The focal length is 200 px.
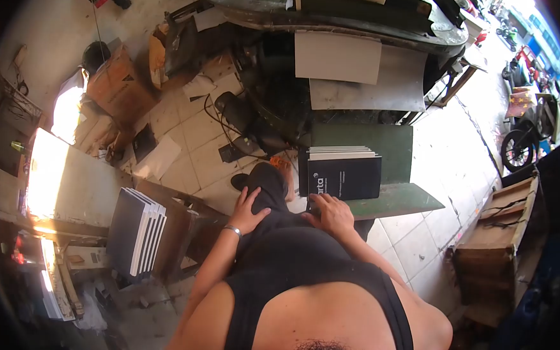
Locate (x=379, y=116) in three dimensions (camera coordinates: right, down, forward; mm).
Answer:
(518, -298, 900)

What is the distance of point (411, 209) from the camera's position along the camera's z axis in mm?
517

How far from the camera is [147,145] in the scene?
4.023ft

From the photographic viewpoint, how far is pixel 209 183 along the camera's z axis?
3.776ft

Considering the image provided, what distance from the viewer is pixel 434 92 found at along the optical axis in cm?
106.3

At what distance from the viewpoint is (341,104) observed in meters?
0.585

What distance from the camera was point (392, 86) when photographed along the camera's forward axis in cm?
54.7

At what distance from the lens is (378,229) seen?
1.003 meters

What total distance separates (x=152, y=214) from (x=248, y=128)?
0.828 m

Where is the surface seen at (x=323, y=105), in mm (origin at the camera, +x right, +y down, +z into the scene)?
(135, -216, 583)

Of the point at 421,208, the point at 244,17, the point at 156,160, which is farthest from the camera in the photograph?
the point at 156,160

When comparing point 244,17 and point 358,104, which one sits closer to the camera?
point 244,17

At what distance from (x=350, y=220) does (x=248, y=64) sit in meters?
0.717

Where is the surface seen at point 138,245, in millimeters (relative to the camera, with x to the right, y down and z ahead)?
(-407, 208, 437)

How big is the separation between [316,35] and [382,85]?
28.8cm

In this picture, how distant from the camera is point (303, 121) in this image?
3.030 feet

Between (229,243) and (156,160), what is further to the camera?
(156,160)

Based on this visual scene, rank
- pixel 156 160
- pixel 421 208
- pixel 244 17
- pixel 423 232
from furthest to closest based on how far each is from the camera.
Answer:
1. pixel 156 160
2. pixel 423 232
3. pixel 421 208
4. pixel 244 17

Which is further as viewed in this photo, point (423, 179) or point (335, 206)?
point (423, 179)

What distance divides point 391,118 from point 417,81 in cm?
38.2

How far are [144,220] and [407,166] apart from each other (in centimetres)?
95.4

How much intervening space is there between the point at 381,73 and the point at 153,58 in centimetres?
132.7

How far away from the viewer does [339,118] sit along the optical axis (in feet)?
2.919
